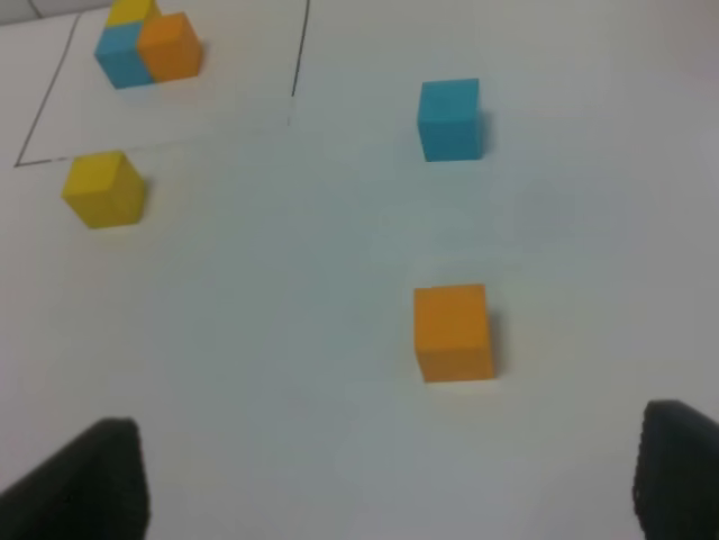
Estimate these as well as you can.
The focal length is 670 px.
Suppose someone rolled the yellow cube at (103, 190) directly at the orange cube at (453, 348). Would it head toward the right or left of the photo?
right
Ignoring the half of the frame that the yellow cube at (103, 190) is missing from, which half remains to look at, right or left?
left
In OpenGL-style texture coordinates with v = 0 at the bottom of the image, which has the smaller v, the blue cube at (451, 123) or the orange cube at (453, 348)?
the orange cube
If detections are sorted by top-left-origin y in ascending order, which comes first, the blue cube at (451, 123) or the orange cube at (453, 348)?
the blue cube
